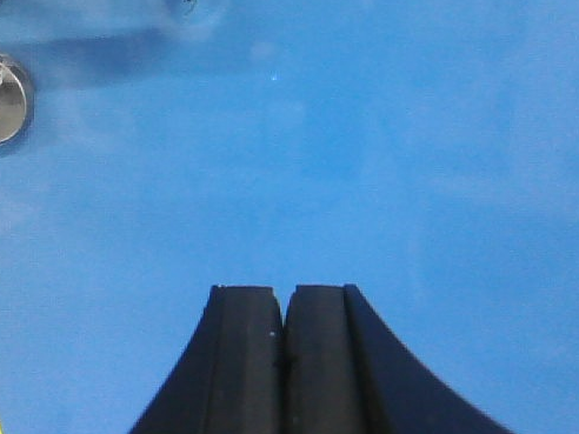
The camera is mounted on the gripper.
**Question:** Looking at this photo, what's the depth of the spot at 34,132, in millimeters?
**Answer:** 353 millimeters

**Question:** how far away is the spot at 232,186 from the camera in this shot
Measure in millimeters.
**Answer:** 363 millimeters

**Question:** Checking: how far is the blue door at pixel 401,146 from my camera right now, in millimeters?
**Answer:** 347 millimeters

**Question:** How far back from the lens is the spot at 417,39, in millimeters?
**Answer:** 320 millimeters

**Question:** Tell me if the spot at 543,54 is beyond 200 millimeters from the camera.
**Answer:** Yep

